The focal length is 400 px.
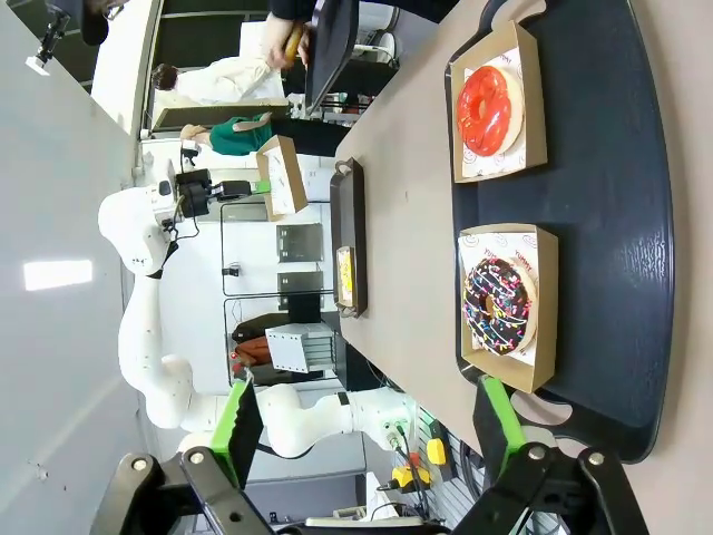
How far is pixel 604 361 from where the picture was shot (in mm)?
275

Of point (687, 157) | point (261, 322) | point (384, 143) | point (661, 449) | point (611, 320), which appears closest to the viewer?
point (687, 157)

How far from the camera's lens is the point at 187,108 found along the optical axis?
14.409 feet

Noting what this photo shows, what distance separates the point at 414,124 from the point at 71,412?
3.10m

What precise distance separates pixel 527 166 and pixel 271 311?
438.1 centimetres

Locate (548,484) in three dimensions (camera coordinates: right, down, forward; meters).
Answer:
(0.051, 0.056, 0.090)

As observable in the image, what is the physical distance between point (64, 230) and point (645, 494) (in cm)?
342.0

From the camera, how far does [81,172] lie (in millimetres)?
2776

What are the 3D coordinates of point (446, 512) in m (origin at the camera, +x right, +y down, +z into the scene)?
(0.215, 0.574, 0.857)

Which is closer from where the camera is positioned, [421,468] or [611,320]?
[611,320]

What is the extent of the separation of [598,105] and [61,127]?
11.080 ft

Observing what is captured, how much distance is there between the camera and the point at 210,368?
4.33 m

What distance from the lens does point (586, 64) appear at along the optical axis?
0.26 meters

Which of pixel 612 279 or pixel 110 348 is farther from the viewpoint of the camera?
pixel 110 348

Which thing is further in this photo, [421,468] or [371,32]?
[371,32]

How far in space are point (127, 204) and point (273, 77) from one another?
183.2 cm

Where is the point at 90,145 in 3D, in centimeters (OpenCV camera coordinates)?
(-237.8, -116.9, 291.5)

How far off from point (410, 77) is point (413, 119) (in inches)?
3.17

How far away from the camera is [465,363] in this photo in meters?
0.46

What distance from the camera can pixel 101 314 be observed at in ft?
10.33

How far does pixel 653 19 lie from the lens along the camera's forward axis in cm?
18.8

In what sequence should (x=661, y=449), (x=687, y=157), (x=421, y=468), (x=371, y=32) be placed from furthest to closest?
(x=371, y=32)
(x=421, y=468)
(x=661, y=449)
(x=687, y=157)

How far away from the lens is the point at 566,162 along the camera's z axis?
1.001 ft
